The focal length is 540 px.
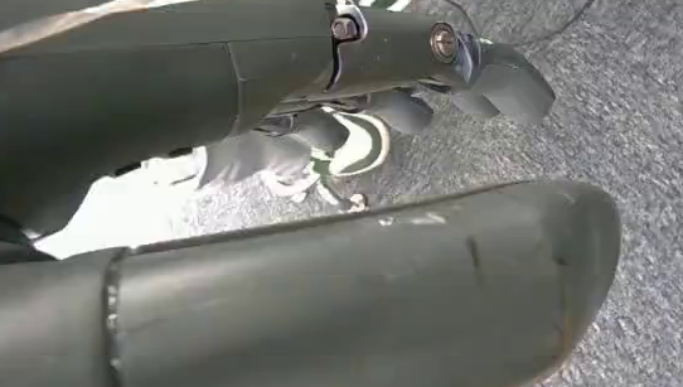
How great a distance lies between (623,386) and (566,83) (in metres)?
0.388

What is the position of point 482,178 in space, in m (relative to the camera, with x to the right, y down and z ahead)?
(0.205, -0.022, 0.772)

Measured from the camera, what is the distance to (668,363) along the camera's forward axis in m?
0.521

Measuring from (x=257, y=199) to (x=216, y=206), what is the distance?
187 mm

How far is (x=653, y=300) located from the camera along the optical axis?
1.795 ft

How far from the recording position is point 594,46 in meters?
0.674

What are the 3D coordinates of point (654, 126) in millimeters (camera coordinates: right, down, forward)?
(361, -78, 589)

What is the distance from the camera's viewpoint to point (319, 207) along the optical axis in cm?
103.2

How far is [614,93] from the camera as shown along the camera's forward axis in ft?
2.092

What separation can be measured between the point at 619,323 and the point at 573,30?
38.8cm

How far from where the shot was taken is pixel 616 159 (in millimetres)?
617

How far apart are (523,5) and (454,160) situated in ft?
0.800

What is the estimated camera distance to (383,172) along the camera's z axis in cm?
94.0

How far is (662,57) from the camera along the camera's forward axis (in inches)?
23.64

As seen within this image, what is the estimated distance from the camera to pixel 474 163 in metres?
0.789

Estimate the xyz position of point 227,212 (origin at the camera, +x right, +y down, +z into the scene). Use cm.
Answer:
(-25.9, 4.7, 129.9)
